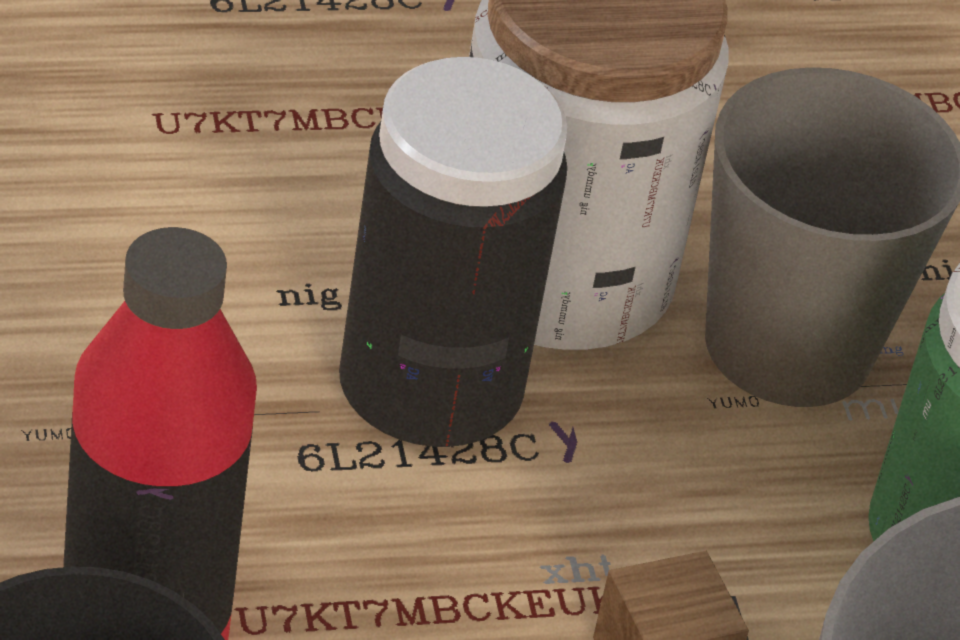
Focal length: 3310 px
Can you estimate how wide the jar @ x=453, y=251 actually is? Use cm. Format: JSON
=> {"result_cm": 6.5}
wondering how long the jar @ x=453, y=251 is
Use cm. Format: JSON
=> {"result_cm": 14.1}
From this vantage point, how far off is the cup @ x=800, y=278? Use cm. Format: JSON
=> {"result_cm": 115.1}
How far from the camera would you say the jar @ x=453, y=251 is? Use cm. Format: JSON
=> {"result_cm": 109.7}
